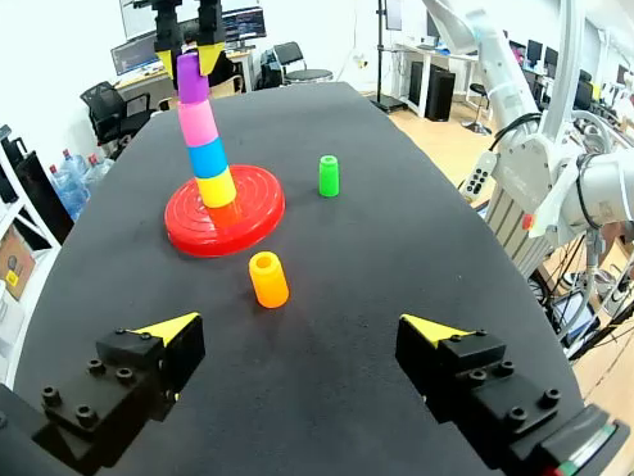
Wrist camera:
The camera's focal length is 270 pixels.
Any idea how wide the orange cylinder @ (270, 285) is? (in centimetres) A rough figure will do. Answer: 3cm
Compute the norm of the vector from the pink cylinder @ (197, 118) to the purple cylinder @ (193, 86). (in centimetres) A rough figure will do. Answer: 4cm
